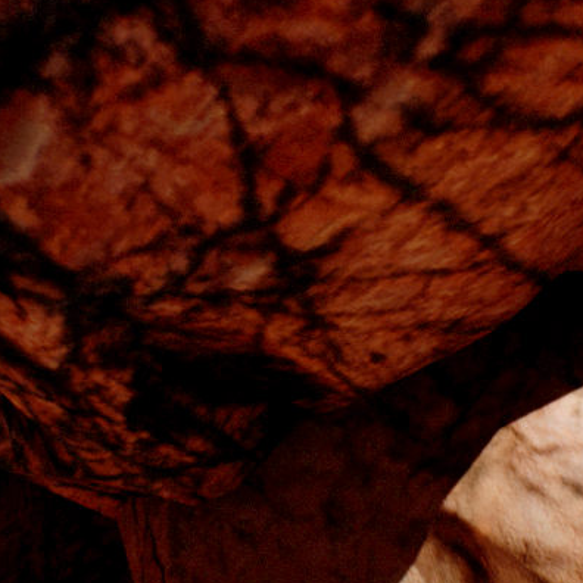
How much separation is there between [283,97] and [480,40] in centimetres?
115

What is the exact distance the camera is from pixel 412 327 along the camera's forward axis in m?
4.19

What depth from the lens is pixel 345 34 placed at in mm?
2609

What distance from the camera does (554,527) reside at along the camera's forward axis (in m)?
3.67

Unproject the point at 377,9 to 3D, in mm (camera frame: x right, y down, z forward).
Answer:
(482, -1598, 2554)

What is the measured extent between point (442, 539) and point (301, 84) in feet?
12.3

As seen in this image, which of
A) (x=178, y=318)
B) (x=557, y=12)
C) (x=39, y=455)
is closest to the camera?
(x=557, y=12)

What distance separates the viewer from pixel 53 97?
2.73 m

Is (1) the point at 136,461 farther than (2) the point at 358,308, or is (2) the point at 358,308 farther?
(1) the point at 136,461

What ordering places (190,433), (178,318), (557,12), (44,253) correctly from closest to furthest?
(557,12) → (44,253) → (178,318) → (190,433)

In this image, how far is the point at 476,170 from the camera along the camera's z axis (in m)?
3.07

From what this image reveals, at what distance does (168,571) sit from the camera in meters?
5.76

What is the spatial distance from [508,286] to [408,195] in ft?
4.96

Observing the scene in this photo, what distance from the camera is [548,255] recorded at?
395 cm

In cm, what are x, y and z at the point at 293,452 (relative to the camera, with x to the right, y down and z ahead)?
(0, 169, 522)

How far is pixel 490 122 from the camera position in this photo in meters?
2.83

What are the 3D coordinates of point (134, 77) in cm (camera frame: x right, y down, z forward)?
(-95, -129, 268)

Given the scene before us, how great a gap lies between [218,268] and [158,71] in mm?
1346

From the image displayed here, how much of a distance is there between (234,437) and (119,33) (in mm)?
3928

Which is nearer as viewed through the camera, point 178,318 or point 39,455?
point 178,318

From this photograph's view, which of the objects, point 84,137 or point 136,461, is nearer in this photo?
point 84,137

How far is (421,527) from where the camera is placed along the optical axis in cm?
430

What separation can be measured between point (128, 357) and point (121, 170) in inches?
69.5
